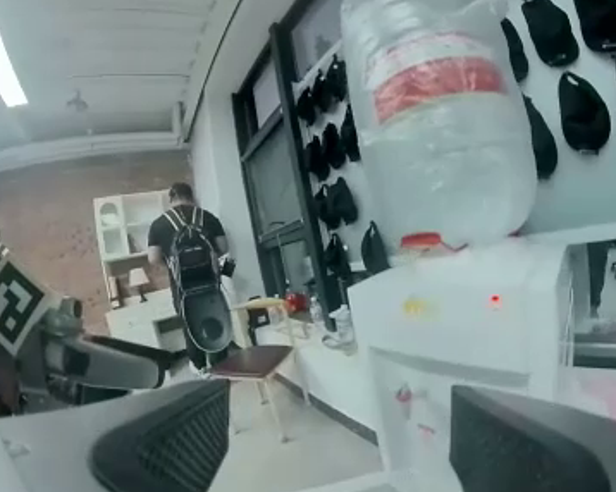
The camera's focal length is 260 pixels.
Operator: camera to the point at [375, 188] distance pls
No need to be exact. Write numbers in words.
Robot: forty-two centimetres
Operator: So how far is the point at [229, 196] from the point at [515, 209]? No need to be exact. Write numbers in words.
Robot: two hundred thirty-six centimetres
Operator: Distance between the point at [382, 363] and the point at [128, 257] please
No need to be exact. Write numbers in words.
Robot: three hundred two centimetres
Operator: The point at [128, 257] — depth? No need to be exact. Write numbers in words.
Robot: two hundred fifty-eight centimetres
